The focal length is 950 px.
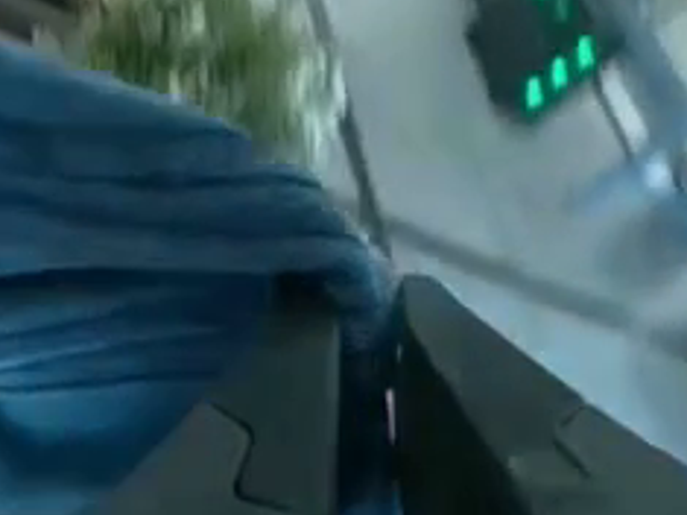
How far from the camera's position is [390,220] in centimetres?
275.9

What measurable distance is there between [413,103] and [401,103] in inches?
3.25

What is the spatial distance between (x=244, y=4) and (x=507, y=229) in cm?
277.6

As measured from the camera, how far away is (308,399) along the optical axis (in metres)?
0.075

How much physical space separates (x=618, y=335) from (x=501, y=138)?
2.720ft

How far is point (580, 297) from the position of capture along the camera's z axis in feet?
10.926

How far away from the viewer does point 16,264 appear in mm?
105

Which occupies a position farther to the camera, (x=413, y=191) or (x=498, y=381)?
(x=413, y=191)

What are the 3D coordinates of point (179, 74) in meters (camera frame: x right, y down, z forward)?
(-0.090, -0.100, 0.504)

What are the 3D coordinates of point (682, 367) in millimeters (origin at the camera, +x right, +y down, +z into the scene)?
(1215, 387, 3597)

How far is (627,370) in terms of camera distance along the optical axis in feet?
10.708

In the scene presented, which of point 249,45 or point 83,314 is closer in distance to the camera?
point 83,314

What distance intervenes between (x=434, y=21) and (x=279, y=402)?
3.856 metres

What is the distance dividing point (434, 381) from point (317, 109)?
1.587ft

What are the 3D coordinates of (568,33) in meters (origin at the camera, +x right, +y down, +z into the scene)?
(0.879, -0.888, 3.755)

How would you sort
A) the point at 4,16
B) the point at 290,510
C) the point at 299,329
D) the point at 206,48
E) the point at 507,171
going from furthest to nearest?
the point at 507,171 > the point at 4,16 > the point at 206,48 > the point at 299,329 > the point at 290,510

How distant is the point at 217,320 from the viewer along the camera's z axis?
107 mm

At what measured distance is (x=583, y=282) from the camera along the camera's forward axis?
342.3 centimetres

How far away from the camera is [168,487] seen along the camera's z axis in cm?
6.2

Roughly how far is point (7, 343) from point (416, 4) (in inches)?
150.98

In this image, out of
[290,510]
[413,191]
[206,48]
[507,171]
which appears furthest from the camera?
[507,171]

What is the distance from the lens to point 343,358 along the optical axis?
100mm

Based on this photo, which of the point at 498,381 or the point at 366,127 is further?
the point at 366,127
